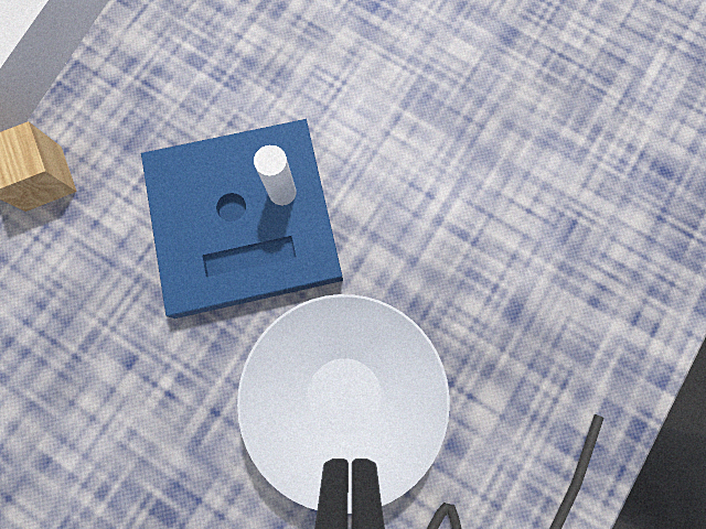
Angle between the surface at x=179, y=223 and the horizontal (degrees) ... 0
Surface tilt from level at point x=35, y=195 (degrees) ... 90
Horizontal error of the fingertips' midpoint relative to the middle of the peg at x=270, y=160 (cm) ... 12
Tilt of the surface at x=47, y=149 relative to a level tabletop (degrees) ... 90
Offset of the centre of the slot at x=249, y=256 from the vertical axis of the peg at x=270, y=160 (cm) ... 4
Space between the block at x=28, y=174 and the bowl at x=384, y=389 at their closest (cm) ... 15
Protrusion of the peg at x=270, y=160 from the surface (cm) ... 4
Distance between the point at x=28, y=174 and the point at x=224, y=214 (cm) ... 10
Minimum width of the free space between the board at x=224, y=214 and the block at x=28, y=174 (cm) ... 4
